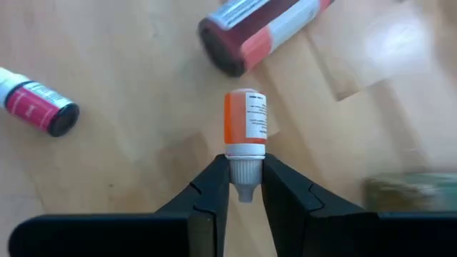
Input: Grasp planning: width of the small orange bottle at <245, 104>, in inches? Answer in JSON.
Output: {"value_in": 0.7}
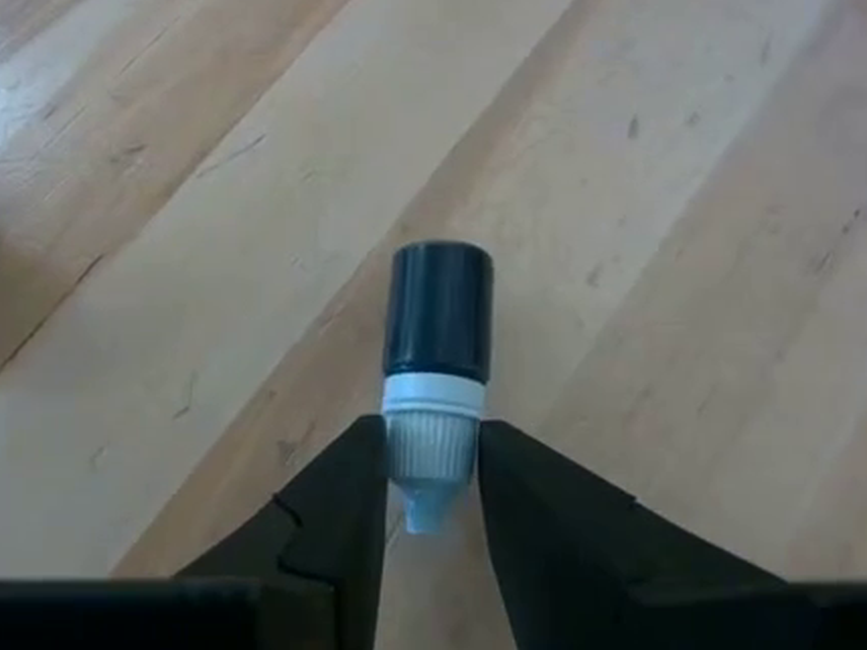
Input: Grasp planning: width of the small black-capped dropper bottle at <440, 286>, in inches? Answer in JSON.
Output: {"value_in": 0.6}
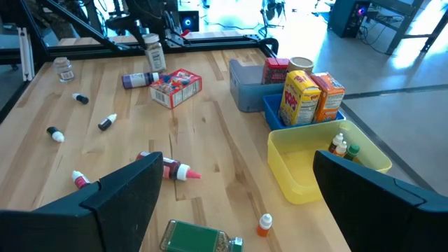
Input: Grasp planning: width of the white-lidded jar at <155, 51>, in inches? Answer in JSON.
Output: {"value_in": 1.9}
